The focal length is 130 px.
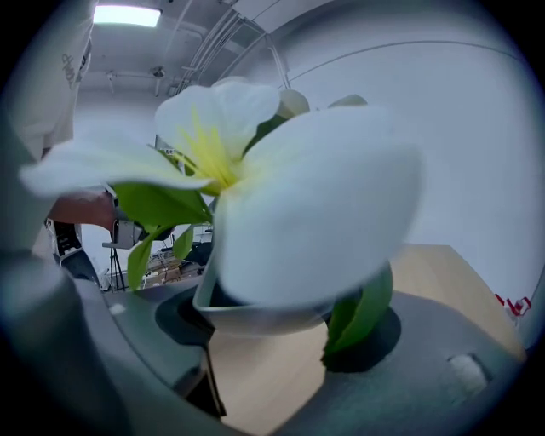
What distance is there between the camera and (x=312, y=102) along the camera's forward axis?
0.77 meters

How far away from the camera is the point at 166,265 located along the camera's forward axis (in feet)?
5.06

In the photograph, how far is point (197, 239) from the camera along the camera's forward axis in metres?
2.01
